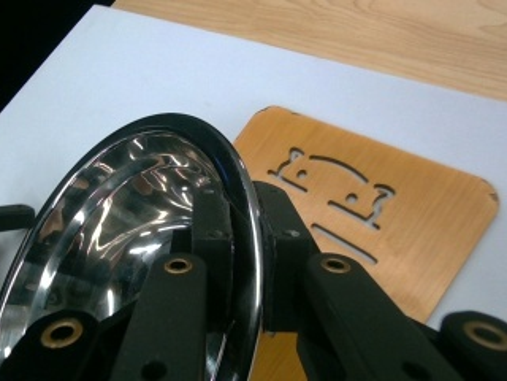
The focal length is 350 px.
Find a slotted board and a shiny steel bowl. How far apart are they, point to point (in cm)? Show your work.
Slotted board: pixel (396, 210), depth ≈ 16.6 cm
Shiny steel bowl: pixel (116, 208), depth ≈ 17.8 cm
Difference in the image plane ≈ 13.9 cm
Depth difference = 17.8 - 16.6 = 1.2 cm
Straight-line distance = √(difference in the image plane² + depth difference²) = √(13.9² + 1.2²) = 14.0 cm
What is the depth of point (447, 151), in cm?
17.1
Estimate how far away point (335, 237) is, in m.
0.17
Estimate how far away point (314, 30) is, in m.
0.27
